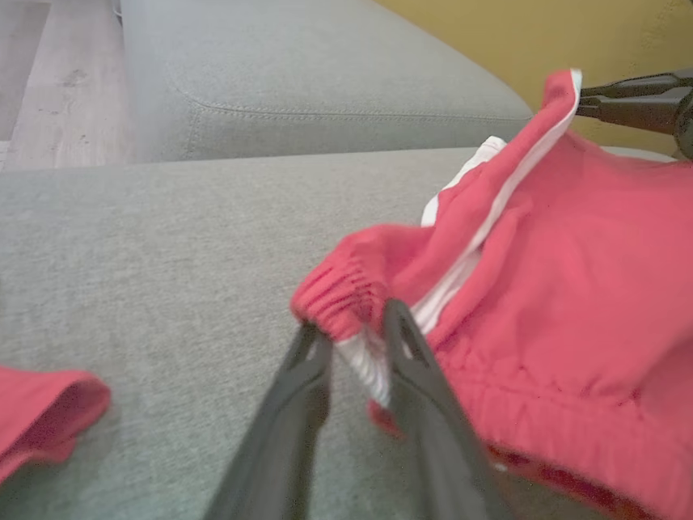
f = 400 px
Identify the one closer to the camera: the spot at pixel <10, 479> or the spot at pixel <210, 373>.
The spot at pixel <10, 479> is in front.
Tell me which of the spot at pixel <496, 231> and the spot at pixel <220, 93> sits nearer to the lens.
The spot at pixel <496, 231>, I think.
Which is nearer to us in this shot, the spot at pixel <446, 420> or the spot at pixel <196, 46>?
The spot at pixel <446, 420>.
How far would I have to move to get from the spot at pixel <220, 93> to the spot at pixel <196, 46> in a straight line?
My estimate is 10.8 centimeters.
Is the spot at pixel <26, 444> less than 7 centimeters out from the lens? Answer yes or no.
no
